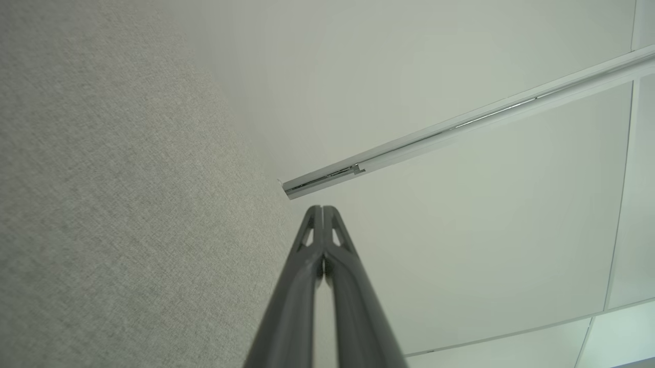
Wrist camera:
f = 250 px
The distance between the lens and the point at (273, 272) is 312 mm.
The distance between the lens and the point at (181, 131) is 248 mm.
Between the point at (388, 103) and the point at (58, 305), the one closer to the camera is the point at (58, 305).
